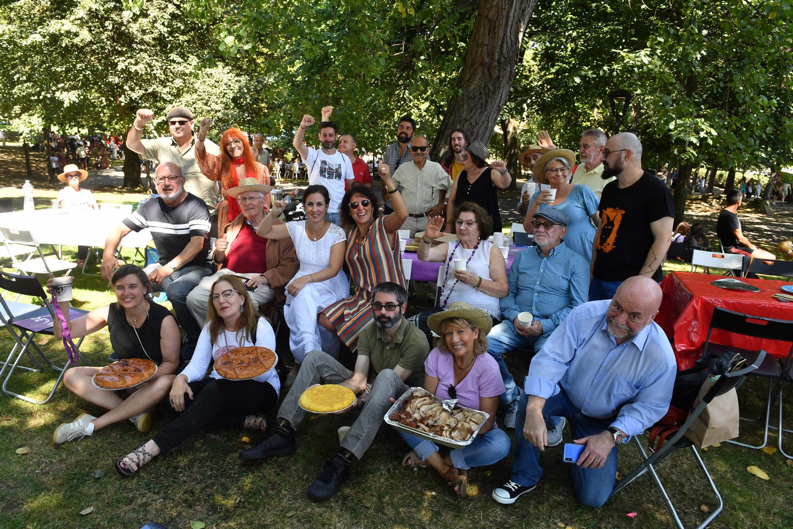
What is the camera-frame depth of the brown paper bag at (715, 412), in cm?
267.0
